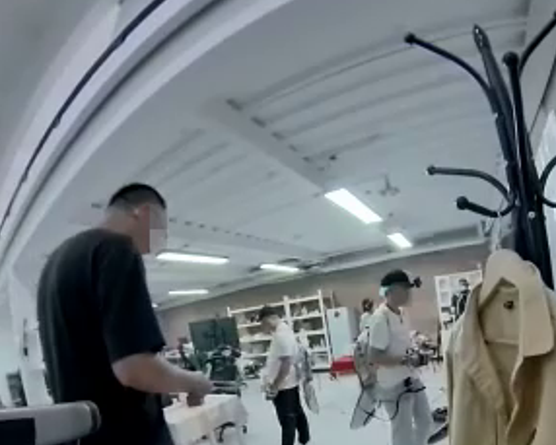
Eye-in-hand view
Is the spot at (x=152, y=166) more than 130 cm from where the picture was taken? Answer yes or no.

Yes.

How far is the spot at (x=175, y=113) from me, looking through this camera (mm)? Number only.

1680

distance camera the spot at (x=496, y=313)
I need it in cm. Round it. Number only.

39

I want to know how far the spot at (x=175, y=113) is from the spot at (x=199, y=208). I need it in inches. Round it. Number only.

82

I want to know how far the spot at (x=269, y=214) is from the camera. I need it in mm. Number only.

4090

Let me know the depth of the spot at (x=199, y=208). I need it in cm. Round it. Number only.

368

